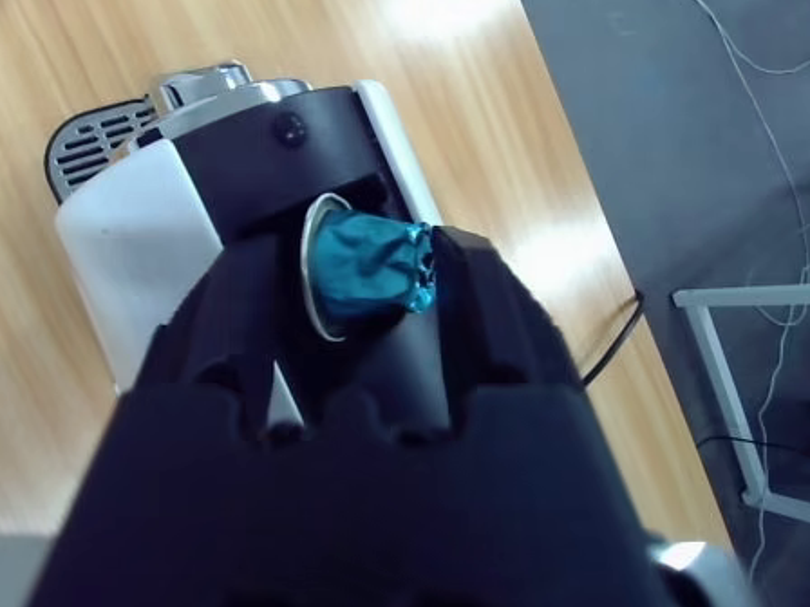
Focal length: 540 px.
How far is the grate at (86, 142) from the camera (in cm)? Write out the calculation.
Physical size ~ 6.4 cm
Edge pixels: (48, 180), (131, 99)
Size in pixels = sqrt((131 - 48)**2 + (180 - 99)**2) = 116 px
Distance from the camera = focal length * physical size / size in pixels = 540 * 6.4 / 116 = 29.8 cm
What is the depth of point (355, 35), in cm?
40.1
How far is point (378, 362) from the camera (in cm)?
11.8
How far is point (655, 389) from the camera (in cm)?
49.5
